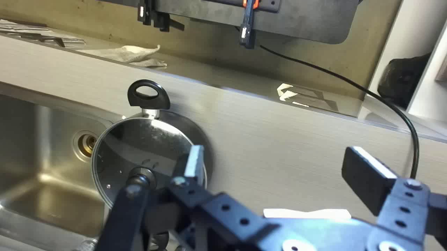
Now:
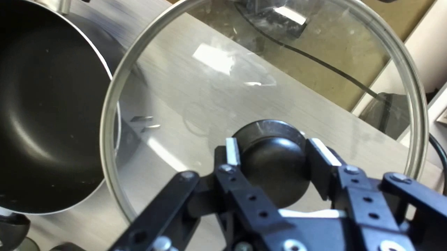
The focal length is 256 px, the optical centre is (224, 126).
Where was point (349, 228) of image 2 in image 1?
on the gripper
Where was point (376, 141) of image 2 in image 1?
[360, 128]
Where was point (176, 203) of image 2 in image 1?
on the gripper
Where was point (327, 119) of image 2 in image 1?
[323, 123]
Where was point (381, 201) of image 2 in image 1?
on the gripper
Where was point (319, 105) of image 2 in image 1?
[316, 117]
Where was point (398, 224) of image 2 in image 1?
on the gripper
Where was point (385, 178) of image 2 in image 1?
on the gripper
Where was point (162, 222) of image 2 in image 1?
on the gripper
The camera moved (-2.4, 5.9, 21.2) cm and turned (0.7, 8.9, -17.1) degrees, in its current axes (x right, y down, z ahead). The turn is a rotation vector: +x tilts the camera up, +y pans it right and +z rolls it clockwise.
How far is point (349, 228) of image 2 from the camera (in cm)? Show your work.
Same point in image 1: it moves with the camera, so can't triangulate
Depth: about 9.0 cm
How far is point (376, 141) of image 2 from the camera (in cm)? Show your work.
Same point in image 1: (360, 128)
Lens distortion: small
Corrected for the turn = (360, 128) rotated by (-0.7, -8.9, 17.1) degrees = (307, 163)
Disparity in x = 307 - 376 = -69 px
Pixels from centre = 307 - 224 = 83 px
Depth = (focal length * move right - pixels from centre * move ahead) / disparity = (256 * (-2.4) - 83 * 21.2) / (-69) = (-614.4 - 1759.6) / (-69) = -2374 / (-69) = 34.4 cm
